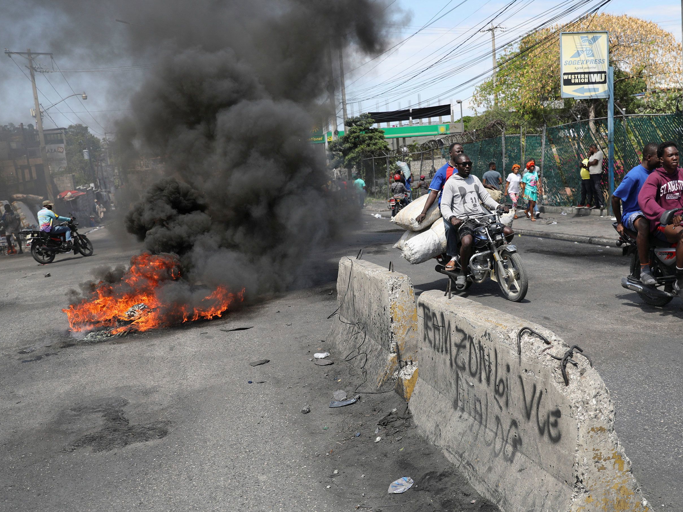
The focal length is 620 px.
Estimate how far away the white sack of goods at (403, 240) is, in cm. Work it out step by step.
Endpoints: (394, 247), (413, 231)
Real span ≈ 35.1 cm
Apparent span = sqrt((413 - 394)^2 + (247 - 231)^2) = 25 px
Depth = focal length * real span / apparent span = 620 * 35.1 / 25 = 870.5 cm
